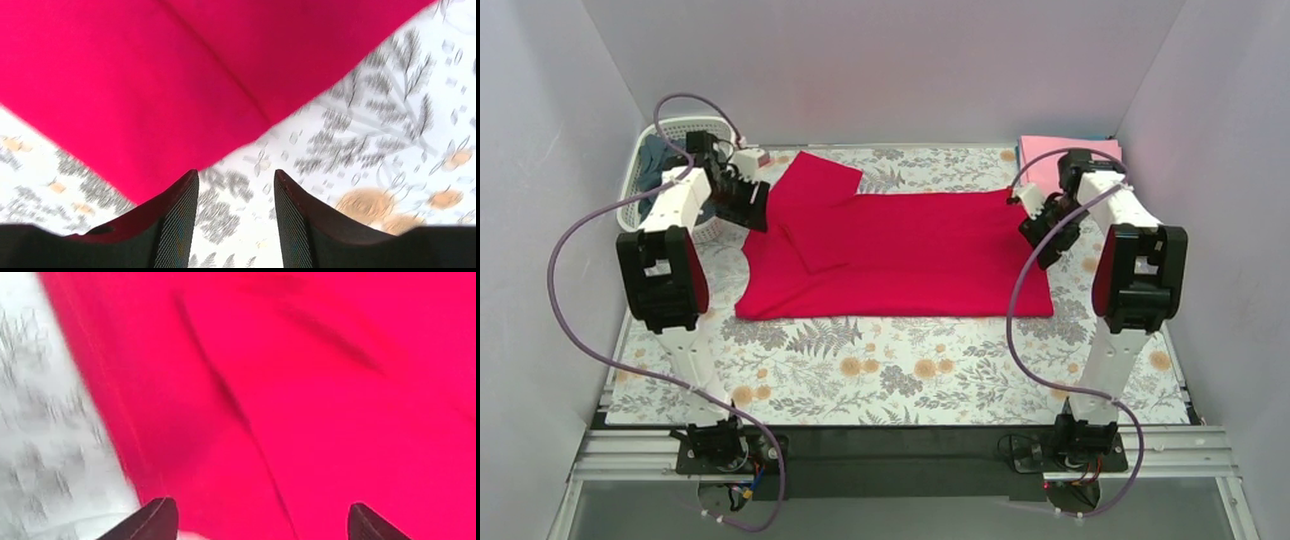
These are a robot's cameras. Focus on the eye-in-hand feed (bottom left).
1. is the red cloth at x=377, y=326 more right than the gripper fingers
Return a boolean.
True
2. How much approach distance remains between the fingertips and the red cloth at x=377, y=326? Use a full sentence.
The fingertips would draw even with the red cloth at x=377, y=326 after a forward move of 9.0 centimetres.
